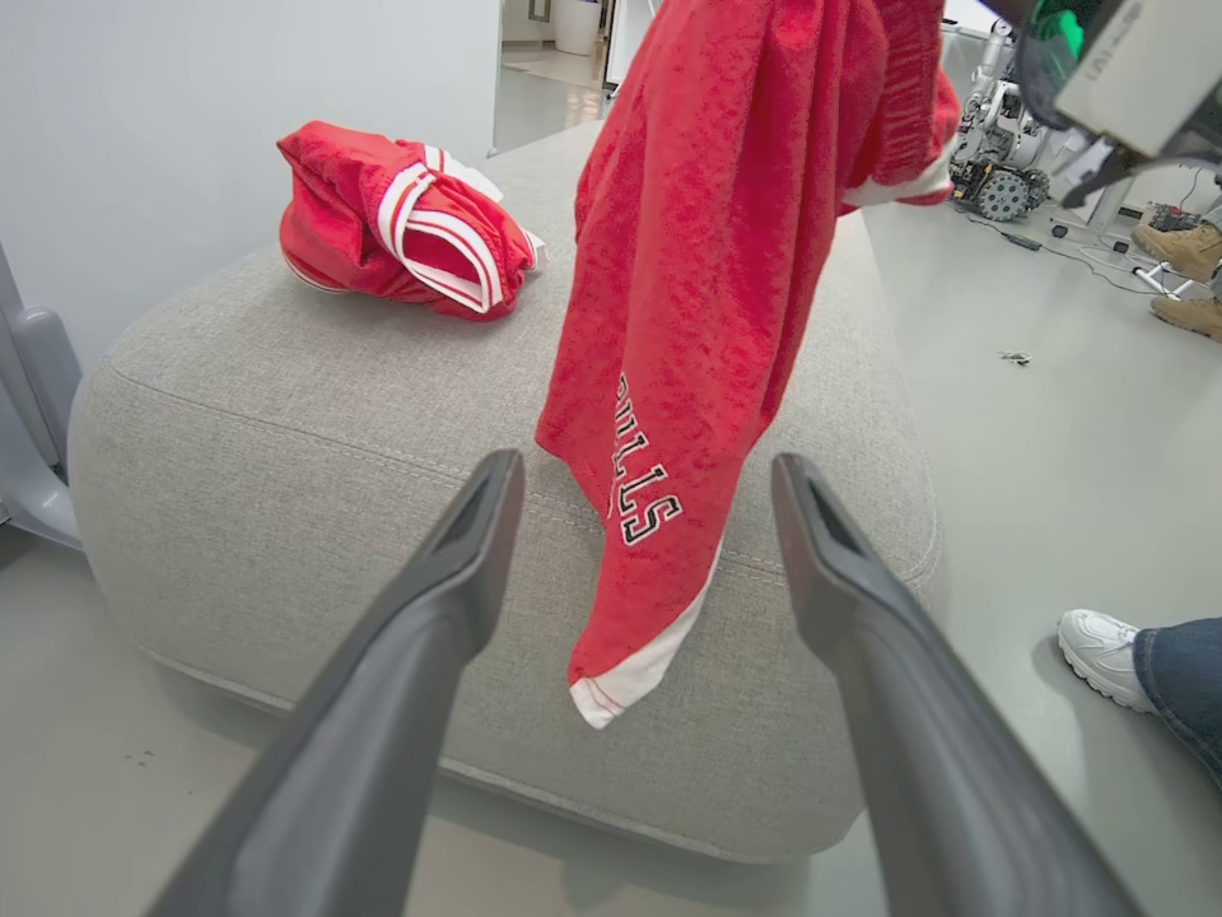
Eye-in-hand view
Give me the depth of the cloth at pixel <399, 231>.
Around 334 mm
Give your best guess for how wide the cloth at pixel <399, 231> is.
Around 91 mm
how long is the cloth at pixel <399, 231>
Around 143 mm
